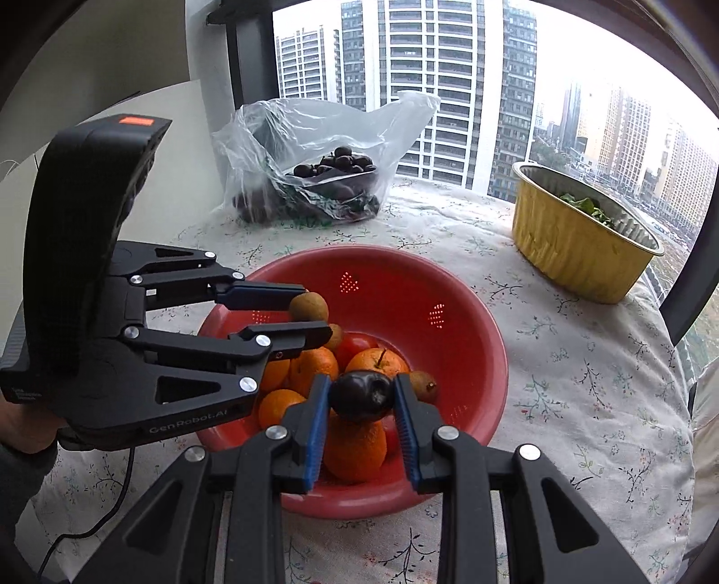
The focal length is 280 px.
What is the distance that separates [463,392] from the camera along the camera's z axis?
15.5cm

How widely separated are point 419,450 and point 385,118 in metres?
0.37

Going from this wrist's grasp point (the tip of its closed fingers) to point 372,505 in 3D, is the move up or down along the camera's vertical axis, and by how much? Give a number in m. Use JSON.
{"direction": "down", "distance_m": 0.044}

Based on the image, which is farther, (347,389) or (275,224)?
(275,224)

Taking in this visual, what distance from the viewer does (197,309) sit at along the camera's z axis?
25.9 centimetres

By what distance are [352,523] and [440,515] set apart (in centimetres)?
5.4

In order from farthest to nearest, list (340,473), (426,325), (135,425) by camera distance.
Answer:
(426,325) > (340,473) > (135,425)

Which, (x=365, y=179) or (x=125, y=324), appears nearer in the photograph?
(x=125, y=324)

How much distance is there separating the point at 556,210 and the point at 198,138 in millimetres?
662

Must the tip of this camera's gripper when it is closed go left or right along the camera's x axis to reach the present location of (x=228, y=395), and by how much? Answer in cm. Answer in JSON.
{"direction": "left", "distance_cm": 5.1}

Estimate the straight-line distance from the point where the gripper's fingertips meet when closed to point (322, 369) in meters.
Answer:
0.05

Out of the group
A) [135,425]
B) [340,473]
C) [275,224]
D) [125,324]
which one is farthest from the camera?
[275,224]

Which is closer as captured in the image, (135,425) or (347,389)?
(135,425)

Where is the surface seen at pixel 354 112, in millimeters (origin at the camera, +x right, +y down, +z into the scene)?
(-9, -277, 309)

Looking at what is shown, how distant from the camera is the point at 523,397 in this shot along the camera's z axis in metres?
0.18

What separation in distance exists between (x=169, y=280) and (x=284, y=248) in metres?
0.22

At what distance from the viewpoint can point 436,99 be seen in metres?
0.24

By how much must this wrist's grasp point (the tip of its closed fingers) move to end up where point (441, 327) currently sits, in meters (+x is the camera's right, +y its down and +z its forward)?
(0.058, -0.025, 0.070)

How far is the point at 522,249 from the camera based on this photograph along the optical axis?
30.5 cm

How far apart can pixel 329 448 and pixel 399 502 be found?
0.144ft

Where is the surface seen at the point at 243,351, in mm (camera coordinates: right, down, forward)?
(-52, 17, 113)

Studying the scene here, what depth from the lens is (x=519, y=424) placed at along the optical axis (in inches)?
6.53

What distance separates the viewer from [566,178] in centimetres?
32.2

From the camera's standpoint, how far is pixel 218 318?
175 mm

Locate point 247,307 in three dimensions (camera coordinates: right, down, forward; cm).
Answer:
(-6.9, -0.3, 15.9)

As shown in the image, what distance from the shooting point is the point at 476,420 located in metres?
0.12

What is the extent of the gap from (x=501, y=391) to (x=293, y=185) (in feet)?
1.08
